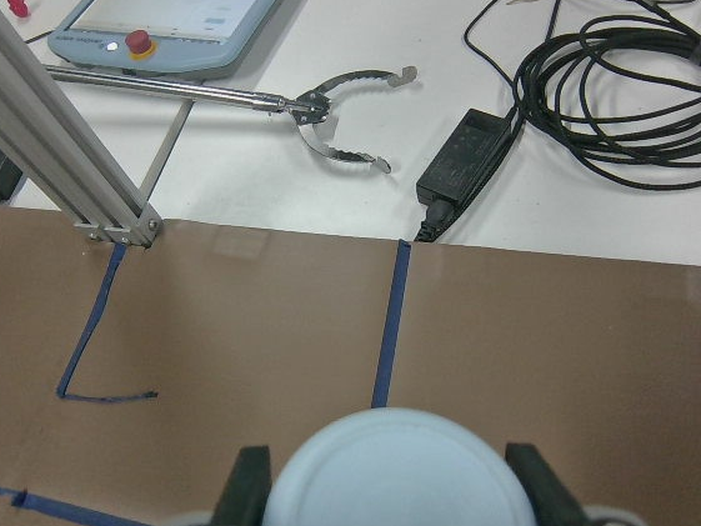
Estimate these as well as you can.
From this vantage point, how far off is point (596,432) (millimetres)? No need to be exact.
=> 359 millimetres or so.
Does the gap between the lens and point (466,5) exceed 1100 millimetres?
=> No.
point (136,467) vs point (16,18), which is further away
=> The farther one is point (16,18).
